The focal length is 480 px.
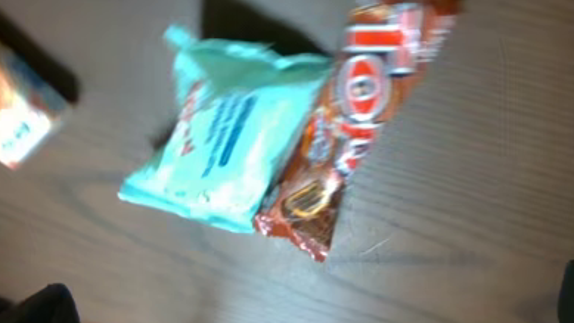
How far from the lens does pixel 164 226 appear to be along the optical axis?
34.5 centimetres

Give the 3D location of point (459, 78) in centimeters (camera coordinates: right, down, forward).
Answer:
(9.0, -4.3, 24.3)

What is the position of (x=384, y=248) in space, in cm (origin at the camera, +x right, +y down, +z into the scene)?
(6.4, 5.7, 31.5)

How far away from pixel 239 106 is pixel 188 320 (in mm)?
229

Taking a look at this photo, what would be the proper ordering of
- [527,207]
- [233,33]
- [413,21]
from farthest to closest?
1. [527,207]
2. [233,33]
3. [413,21]

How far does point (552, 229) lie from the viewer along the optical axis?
0.28m

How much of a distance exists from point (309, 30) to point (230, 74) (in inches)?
1.88

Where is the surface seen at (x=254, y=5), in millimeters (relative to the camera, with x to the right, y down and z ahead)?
(-17, -81, 244)

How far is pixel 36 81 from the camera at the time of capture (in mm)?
283

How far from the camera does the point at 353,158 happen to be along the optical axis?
258 millimetres

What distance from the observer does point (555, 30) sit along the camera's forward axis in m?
0.22

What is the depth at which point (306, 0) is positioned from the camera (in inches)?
9.33

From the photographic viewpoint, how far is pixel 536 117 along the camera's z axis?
0.24 meters

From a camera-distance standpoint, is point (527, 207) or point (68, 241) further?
point (68, 241)

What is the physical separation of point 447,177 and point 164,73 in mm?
175

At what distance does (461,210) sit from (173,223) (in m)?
0.19

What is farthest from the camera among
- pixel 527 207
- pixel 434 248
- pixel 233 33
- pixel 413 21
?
pixel 434 248

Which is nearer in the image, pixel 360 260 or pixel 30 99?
pixel 30 99

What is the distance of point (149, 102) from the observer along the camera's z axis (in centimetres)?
29.1

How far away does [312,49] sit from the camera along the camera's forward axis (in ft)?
0.82

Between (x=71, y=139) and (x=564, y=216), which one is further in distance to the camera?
(x=71, y=139)

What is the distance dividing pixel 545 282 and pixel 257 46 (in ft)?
0.77

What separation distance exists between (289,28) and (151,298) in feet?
0.83
